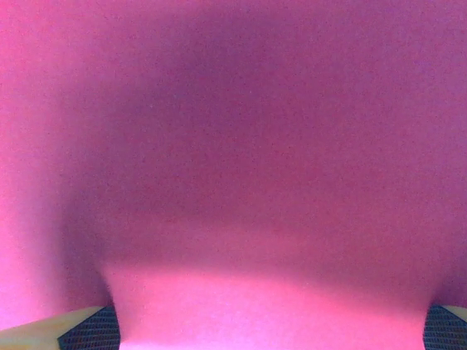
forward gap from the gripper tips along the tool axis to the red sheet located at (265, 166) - 0.8 centimeters
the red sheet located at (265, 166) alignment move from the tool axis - 0.2 centimeters to the left, 4.5 centimeters up
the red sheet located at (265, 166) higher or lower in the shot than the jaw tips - higher
